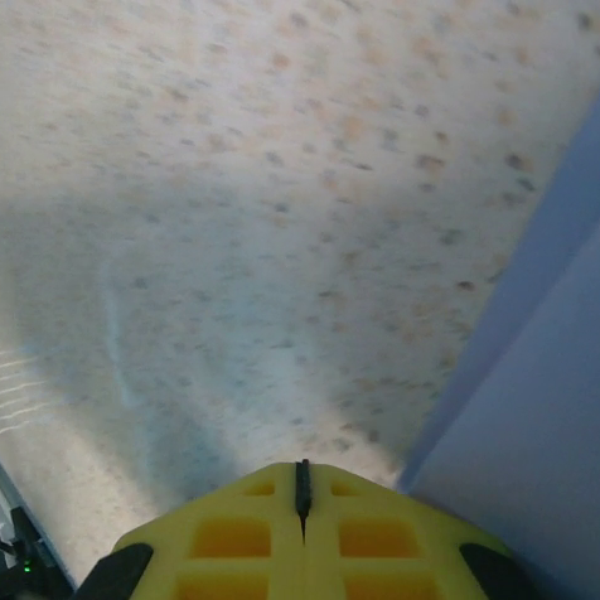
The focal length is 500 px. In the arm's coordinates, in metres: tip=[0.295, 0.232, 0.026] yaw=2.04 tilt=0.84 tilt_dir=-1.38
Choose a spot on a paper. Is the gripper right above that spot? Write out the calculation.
Paper: pixel (599, 378)
Spot straight below the gripper: (371, 453)
Offset right in the picture ≈ 0.041 m
Offset up in the picture ≈ 0.030 m
Picture right, in the arm's axes = (cos(yaw), sin(yaw)) = (cos(2.04), sin(2.04)) = (-0.452, 0.892)
Picture up, in the arm's axes = (-sin(yaw), cos(yaw)) = (-0.892, -0.452)
Move = offset right × picture right + offset up × picture up = 0.041 × (-0.452, 0.892) + 0.030 × (-0.892, -0.452) = (-0.045, 0.023) m
Target = tip + move = (0.295, 0.232) + (-0.045, 0.023) = (0.250, 0.255) m
Distance to move = √((-0.045)² + 0.023²) = 0.051 m
Lined up (within 0.02 m)? 0.051 ≥ 0.02, so no
